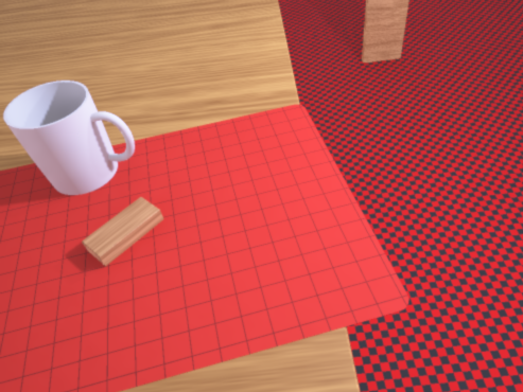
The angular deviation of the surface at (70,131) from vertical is 1 degree.
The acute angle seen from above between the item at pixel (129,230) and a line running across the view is 49 degrees.
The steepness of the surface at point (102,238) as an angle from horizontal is 0 degrees.
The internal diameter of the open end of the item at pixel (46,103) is 9.1 centimeters.
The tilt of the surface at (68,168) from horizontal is 87 degrees.
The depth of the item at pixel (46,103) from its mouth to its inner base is 10.6 centimeters.
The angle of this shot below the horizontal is 46 degrees.
